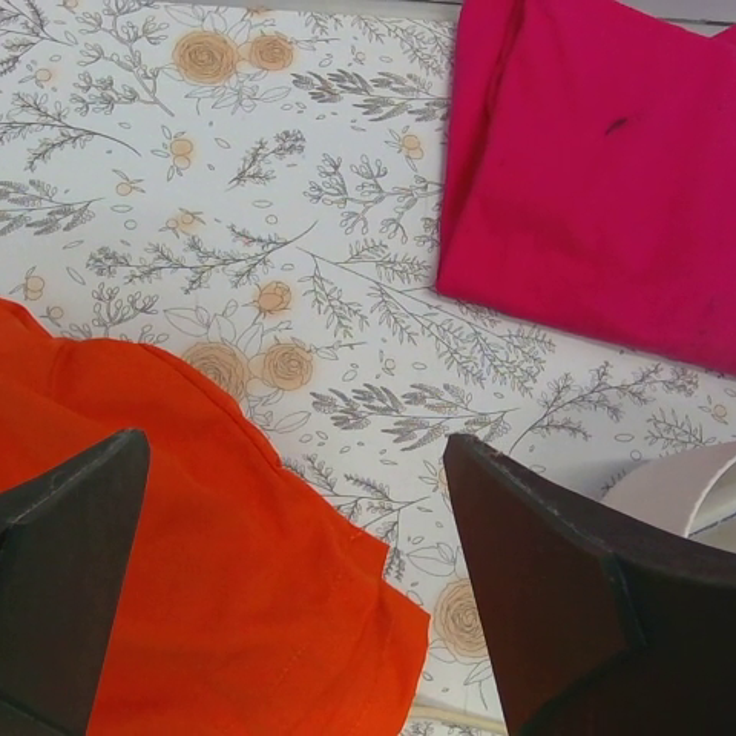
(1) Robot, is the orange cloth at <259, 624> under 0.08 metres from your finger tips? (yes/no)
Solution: no
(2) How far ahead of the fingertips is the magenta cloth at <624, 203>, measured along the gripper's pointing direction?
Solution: 0.218 metres
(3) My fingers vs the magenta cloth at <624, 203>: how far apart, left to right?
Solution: right 0.189 metres
